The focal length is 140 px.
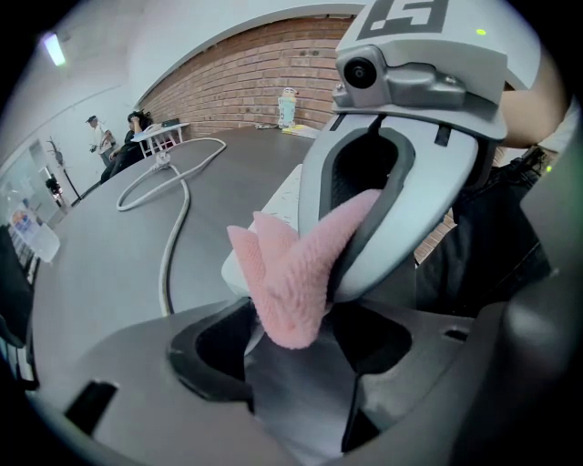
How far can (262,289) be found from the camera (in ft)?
0.239

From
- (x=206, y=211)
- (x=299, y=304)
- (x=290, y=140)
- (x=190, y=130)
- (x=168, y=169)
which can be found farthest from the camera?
(x=190, y=130)

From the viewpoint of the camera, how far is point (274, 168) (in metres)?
0.279

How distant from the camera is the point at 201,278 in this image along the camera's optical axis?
0.113 meters

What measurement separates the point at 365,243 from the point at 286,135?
655mm

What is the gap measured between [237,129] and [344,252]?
840mm

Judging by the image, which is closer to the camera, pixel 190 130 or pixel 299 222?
pixel 299 222

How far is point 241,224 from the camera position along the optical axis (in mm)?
163

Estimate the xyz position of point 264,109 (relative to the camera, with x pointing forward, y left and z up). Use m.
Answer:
(0.762, 0.190, 0.844)

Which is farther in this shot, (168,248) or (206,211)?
(206,211)

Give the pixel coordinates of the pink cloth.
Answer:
(286, 272)

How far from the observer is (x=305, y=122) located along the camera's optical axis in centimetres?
68.9

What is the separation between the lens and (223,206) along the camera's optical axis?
0.183 m

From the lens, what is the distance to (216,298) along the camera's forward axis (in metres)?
0.103

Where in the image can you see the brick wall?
(265, 82)

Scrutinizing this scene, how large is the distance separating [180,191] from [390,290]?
33.6 cm

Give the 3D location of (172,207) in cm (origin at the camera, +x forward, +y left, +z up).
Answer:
(17.2, 18.4, 3.7)

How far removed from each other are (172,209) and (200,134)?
1.717 metres

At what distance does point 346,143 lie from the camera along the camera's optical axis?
85 millimetres
